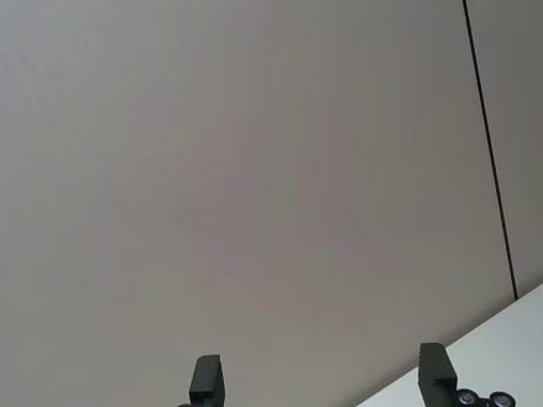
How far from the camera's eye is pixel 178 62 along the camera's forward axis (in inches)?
13.30

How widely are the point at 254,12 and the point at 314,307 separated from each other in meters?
0.237

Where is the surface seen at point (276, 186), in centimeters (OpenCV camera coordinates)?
(0.4, -1.4, 38.0)

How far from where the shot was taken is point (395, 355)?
1.474ft

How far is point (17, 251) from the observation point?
315mm

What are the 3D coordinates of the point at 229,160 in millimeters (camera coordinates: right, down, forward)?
(-31, -32, 362)

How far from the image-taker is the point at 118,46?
1.054ft

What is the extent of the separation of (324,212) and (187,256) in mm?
117

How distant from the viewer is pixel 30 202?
314 mm

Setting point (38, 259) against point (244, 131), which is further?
point (244, 131)

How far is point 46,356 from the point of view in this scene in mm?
331

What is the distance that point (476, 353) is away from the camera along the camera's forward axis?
0.437m

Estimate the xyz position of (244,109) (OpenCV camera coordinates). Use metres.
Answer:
(-0.020, -0.069, 0.361)

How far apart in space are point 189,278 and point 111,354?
2.92 inches

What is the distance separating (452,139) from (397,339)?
19.3 cm

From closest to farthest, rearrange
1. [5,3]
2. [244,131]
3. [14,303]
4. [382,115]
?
[5,3] < [14,303] < [244,131] < [382,115]

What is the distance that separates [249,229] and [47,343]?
158 millimetres

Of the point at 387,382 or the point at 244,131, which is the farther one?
the point at 387,382

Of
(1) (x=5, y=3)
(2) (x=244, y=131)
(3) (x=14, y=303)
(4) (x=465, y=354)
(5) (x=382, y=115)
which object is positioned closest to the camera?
(1) (x=5, y=3)

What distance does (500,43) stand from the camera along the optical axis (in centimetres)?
45.2

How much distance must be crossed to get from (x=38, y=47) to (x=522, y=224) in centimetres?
46.5

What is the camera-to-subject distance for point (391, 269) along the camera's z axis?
43.6cm
